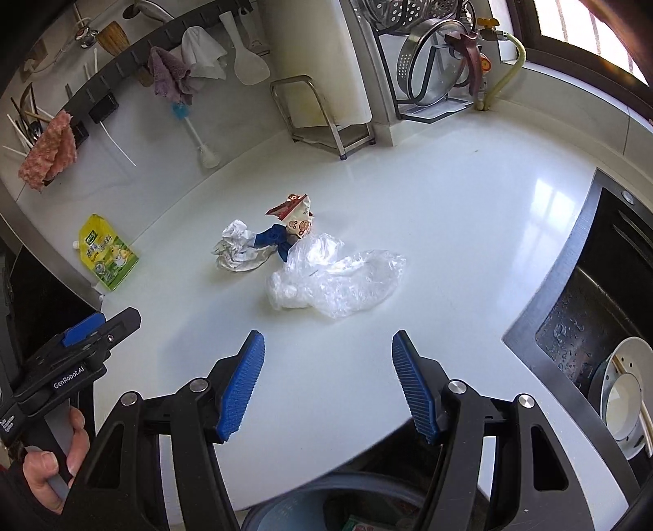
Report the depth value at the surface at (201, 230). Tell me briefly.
Its depth is about 43.8 cm.
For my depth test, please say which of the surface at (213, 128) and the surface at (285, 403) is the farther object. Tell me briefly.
The surface at (213, 128), by depth.
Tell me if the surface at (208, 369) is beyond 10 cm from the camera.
yep
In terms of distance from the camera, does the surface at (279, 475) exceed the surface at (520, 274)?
nope
